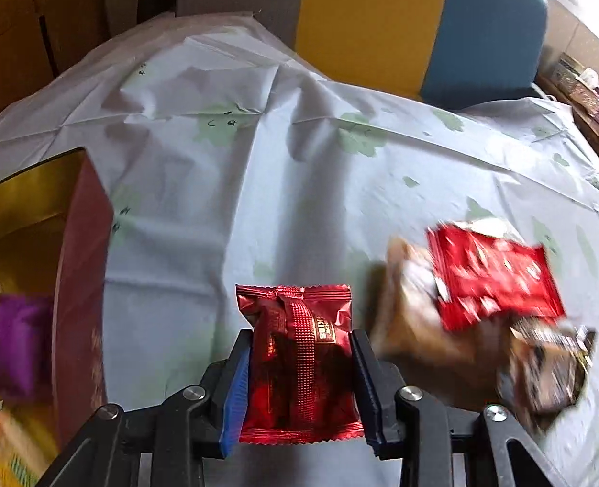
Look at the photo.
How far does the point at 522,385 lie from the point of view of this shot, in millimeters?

That's 106 millimeters.

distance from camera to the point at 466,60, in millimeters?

The point at 466,60 sits about 625 millimeters away.

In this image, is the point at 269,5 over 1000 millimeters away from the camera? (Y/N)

N

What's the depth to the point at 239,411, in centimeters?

Depth: 8.0 centimeters.

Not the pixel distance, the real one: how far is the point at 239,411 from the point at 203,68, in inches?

My estimate is 14.3 inches.

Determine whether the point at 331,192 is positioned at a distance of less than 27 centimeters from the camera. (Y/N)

Y

